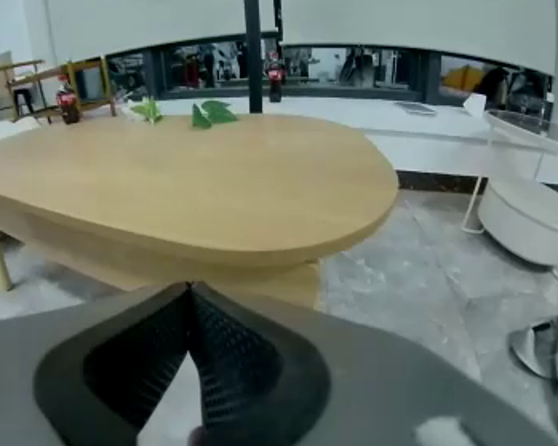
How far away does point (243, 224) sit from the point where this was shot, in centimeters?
~19.4 centimeters.

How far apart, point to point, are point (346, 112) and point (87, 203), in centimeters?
~117.5 centimeters.

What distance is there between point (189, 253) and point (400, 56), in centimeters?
~162.5 centimeters.

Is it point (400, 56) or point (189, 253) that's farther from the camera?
Point (400, 56).

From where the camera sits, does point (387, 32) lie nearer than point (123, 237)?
No.

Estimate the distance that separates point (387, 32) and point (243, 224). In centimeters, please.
~137.2 centimeters.

